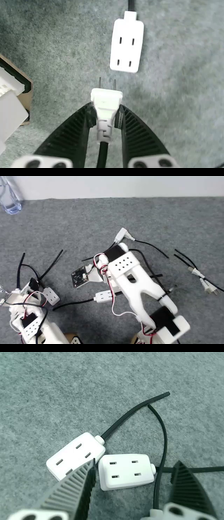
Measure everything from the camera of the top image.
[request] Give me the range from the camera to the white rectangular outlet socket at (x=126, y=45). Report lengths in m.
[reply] 0.153 m.
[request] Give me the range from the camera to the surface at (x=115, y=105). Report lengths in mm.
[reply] 120 mm.
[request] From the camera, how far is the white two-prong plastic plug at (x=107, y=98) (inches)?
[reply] 4.7 in.
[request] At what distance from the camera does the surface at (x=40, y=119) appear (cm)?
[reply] 23.8 cm.
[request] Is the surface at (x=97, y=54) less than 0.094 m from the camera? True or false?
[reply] False.
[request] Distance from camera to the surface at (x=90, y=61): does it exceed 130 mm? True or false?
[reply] True.
